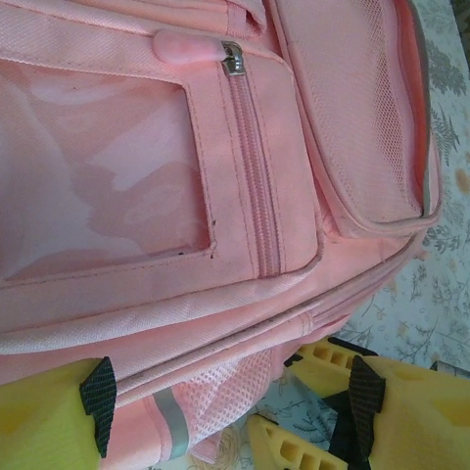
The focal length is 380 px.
Query: what in-plane offset gets the end effector aligned with the grey strip at <168, 406> in the wrist cam view
Result: 0.03 metres to the left and 0.07 metres down
Query: Gripper needs to face the bag at <170, 188>. What's the shift across and up/down?
Result: 0.02 metres to the left and 0.02 metres up
Query: How far must I push the gripper forward so the fingertips line up with the bag at <170, 188>?
Result: about 0.07 metres
Query: How far is the grey strip at <168, 406> in front of your fingers, counting only the direction they point?
Result: about 0.05 metres
